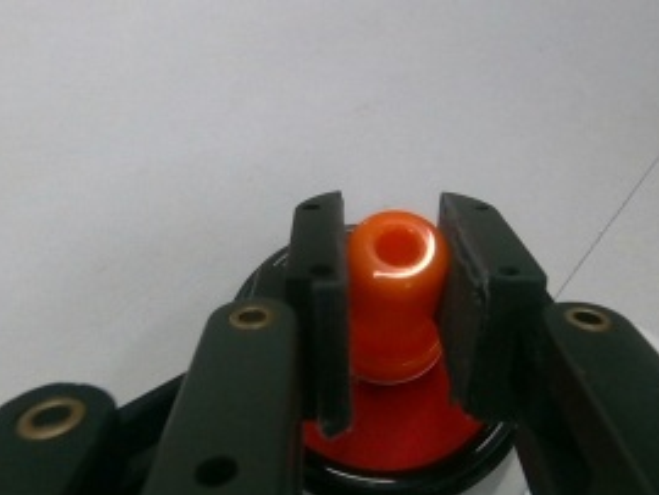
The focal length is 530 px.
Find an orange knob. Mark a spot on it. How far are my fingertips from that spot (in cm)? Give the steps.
Where the fingertips would meet: at (377, 269), depth ≈ 10.8 cm
Orange knob: at (394, 245), depth ≈ 9.3 cm
Ahead = object depth - fingertip depth = 9.3 - 10.8 = -1.5 cm
Right of the fingertips ≈ 0.2 cm
Down from the fingertips ≈ -0.4 cm
Distance = √(ahead² + right² + down²) = √((-1.5)² + 0.2² + (-0.4)²) = 1.6 cm
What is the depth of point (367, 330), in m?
0.097
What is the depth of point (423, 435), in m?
0.105
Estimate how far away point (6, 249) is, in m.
0.137
